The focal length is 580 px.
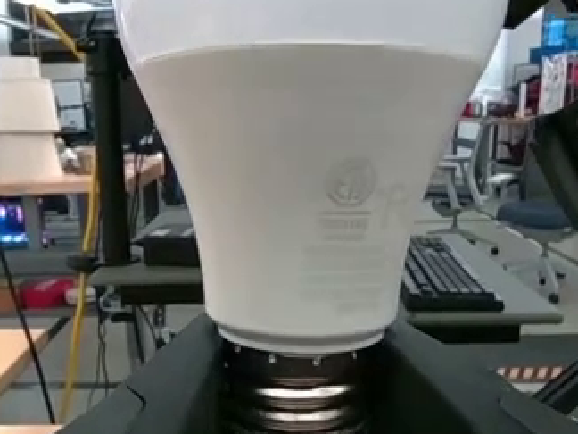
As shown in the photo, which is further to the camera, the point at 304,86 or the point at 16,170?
the point at 16,170

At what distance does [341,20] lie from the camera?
2.80 inches

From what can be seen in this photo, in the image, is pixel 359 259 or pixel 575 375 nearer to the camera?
pixel 359 259

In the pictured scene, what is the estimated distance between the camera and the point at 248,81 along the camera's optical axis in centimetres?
7.6

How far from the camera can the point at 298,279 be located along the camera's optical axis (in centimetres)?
8.5

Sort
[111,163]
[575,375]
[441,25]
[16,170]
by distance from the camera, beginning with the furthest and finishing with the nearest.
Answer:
[16,170], [111,163], [575,375], [441,25]

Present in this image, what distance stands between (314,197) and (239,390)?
0.033m

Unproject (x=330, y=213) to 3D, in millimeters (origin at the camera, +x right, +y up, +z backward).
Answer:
(6, 0, -83)

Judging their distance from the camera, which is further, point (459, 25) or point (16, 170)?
point (16, 170)

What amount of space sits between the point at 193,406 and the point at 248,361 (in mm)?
20

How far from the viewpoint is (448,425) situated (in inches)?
2.80

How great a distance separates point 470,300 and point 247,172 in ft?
3.190

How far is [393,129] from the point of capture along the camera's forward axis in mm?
79

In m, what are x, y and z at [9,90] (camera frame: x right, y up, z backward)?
(-1.023, 0.463, -2.059)

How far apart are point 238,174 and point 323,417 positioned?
0.128 ft

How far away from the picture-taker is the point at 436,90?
0.078 metres

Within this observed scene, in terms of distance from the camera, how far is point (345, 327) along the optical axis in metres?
0.088

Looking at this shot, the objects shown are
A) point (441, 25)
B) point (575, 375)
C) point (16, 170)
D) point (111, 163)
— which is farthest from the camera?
point (16, 170)

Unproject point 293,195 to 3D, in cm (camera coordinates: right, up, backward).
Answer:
(0.0, 0.3, -8.2)

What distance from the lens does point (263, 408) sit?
8.8 cm

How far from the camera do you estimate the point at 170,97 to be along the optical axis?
3.26 inches

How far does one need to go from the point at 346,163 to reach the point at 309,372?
32mm

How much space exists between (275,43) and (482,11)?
27mm
